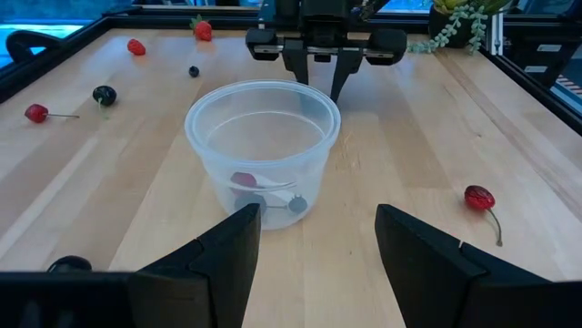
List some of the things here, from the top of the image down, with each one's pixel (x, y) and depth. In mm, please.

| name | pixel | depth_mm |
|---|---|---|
| green potted plant | [456, 24] | 494 |
| red strawberry | [202, 30] | 530 |
| red strawberry | [135, 46] | 479 |
| black berry | [105, 96] | 362 |
| red strawberry | [36, 113] | 332 |
| clear plastic container | [268, 143] | 266 |
| red strawberry | [244, 179] | 179 |
| red strawberry | [476, 197] | 249 |
| black berry | [297, 204] | 218 |

